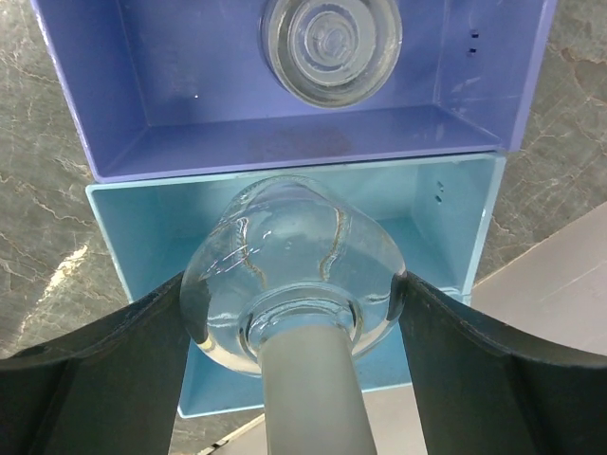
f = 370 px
<question>Distance, the spot at (349, 328) to the spot at (498, 52) in meters? Leave out the unit.</question>
<answer>0.123</answer>
<question>What distance separates the spot at (160, 219) from the camera in meters? Leave out the unit.</question>
<answer>0.218</answer>
<question>Depth check: is the spot at (81, 418) in front of the spot at (349, 328) from the camera's point of view?</question>
<answer>yes</answer>
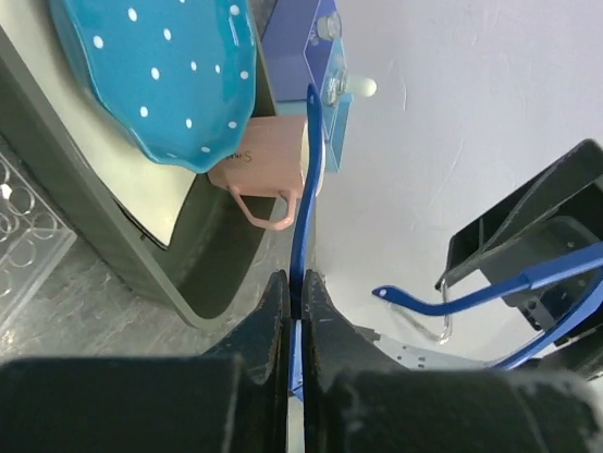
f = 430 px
<question>Distance, the spot at (21, 319) to the spot at (29, 185) in meters? Leave out the unit.</question>
<answer>0.088</answer>
<question>What distance separates the spot at (240, 82) from the camera in meters? Leave out the unit.</question>
<answer>0.375</answer>
<question>Depth check: is the spot at (21, 319) in front of the spot at (180, 101) from the camera's point of view?</question>
<answer>yes</answer>
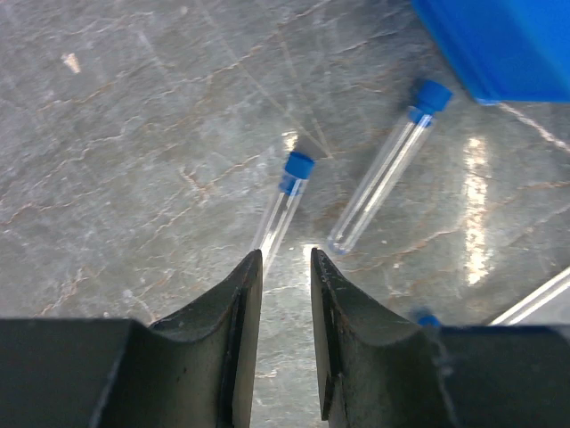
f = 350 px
<question>Distance, the spot at (155, 305) to the spot at (412, 351) in meters? Leave out the unit.</question>
<answer>0.202</answer>
<question>What distance separates the spot at (135, 72) from the camera in meters? Leave out the unit.</question>
<answer>0.169</answer>
<question>Depth check: is the spot at (222, 46) in front of the spot at (155, 305) from the camera's point of view?</question>
<answer>yes</answer>
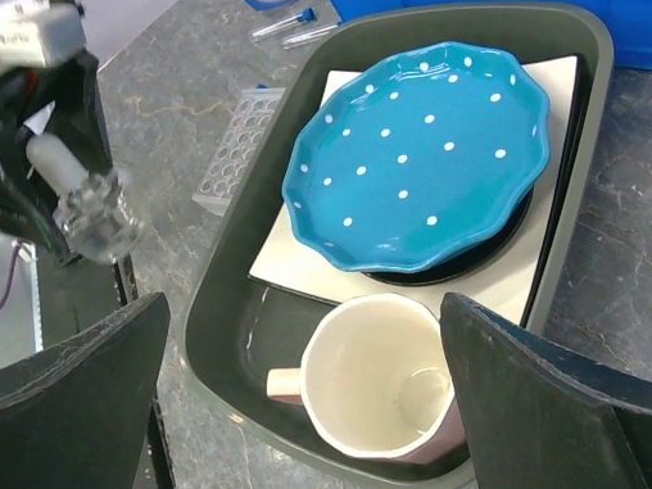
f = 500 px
<question>Distance, the spot at (336, 223) to the spot at (154, 268) in meters? Leave out the unit.</question>
<answer>0.249</answer>
<question>What distance separates the spot at (154, 268) from the camera in meters? Leave out the unit.</question>
<answer>0.528</answer>
<question>Depth check: is the spot at (336, 223) in front of the spot at (594, 447) from the camera's point of view?</question>
<answer>no</answer>
